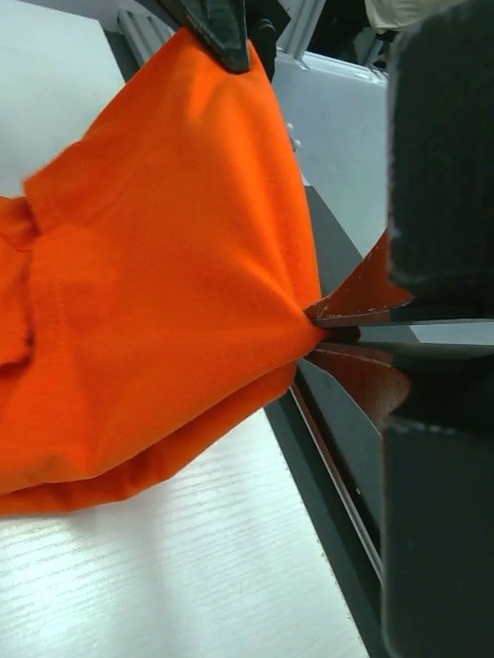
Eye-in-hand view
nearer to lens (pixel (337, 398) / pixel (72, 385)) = pixel (72, 385)
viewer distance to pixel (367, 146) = 60.1 centimeters
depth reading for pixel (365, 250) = 42.2 centimeters
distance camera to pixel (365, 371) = 8.6 centimeters
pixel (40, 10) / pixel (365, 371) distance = 63.4 centimeters
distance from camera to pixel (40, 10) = 51.3 centimeters
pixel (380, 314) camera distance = 7.8 centimeters
